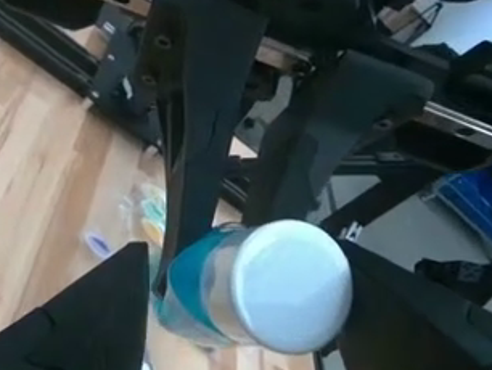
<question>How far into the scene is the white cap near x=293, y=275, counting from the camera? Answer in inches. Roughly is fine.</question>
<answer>4 inches</answer>
